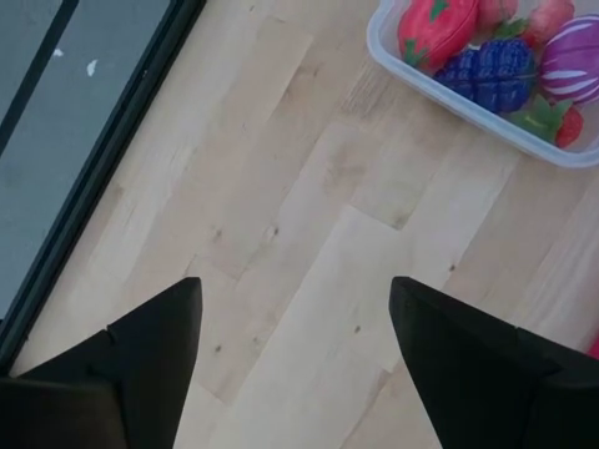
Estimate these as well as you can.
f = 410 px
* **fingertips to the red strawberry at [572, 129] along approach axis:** 17.4 centimeters
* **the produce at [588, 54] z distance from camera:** 24.6 centimeters
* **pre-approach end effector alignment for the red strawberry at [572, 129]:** 19.3 centimeters right, 2.7 centimeters up
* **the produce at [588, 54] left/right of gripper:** right
